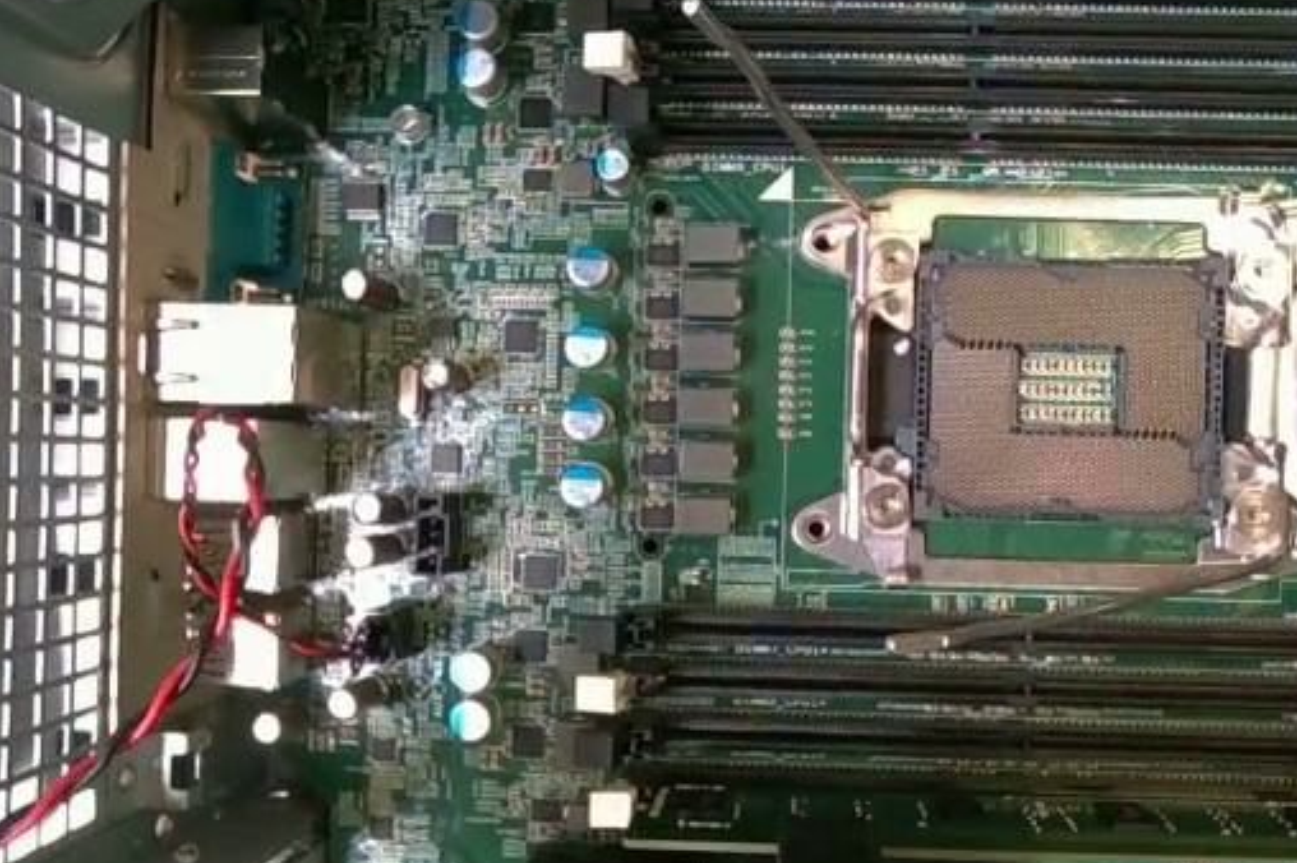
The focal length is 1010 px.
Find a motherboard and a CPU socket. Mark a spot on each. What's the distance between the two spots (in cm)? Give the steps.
Motherboard: at (726, 483), depth ≈ 19.6 cm
CPU socket: at (1099, 389), depth ≈ 19.5 cm
Offset across the image ≈ 7.5 cm
Depth offset = 19.6 - 19.5 = 0.1 cm
Distance = √(offset across the image² + depth offset²) = √(7.5² + 0.1²) = 7.5 cm
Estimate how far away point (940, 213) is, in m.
0.196
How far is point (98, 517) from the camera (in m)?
0.161
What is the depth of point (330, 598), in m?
0.201
